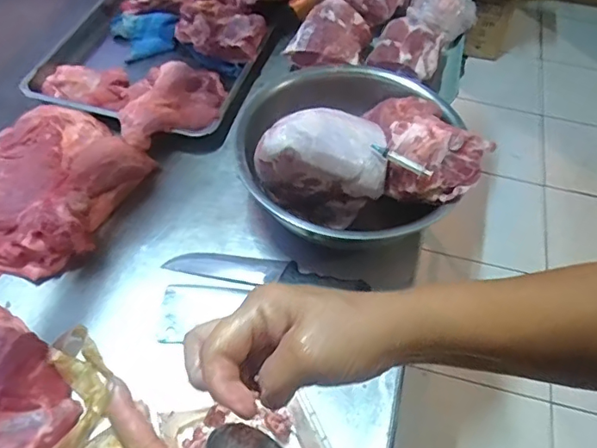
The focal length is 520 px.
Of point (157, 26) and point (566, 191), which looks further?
point (566, 191)

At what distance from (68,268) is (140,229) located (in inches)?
4.76

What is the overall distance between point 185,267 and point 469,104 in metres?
1.573

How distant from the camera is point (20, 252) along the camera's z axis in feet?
2.538

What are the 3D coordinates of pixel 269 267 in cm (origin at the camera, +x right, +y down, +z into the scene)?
(-4.5, 6.7, 81.2)

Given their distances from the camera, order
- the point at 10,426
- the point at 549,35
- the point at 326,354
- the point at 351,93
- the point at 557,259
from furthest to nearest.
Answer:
the point at 549,35
the point at 557,259
the point at 351,93
the point at 10,426
the point at 326,354

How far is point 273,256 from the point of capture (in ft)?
2.805

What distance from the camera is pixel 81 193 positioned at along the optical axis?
812 mm

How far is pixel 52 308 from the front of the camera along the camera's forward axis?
30.54 inches

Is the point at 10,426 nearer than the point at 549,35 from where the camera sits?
Yes

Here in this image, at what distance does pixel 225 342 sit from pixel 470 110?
1939mm

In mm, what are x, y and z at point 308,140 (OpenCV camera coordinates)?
(14, -112, 705)

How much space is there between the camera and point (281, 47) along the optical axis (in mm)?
1127

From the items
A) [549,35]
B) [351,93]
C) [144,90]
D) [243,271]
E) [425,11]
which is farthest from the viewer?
[549,35]

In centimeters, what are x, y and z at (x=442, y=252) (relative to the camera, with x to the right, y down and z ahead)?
(45.7, 8.9, 164.7)

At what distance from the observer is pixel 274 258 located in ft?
2.794

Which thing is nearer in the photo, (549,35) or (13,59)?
(13,59)

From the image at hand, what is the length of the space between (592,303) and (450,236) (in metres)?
1.348

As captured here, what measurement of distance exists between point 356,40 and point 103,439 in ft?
2.794

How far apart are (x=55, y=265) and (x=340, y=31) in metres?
0.691

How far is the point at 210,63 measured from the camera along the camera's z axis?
111.5cm

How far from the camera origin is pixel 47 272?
78.9 cm

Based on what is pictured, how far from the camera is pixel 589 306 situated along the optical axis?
317 millimetres
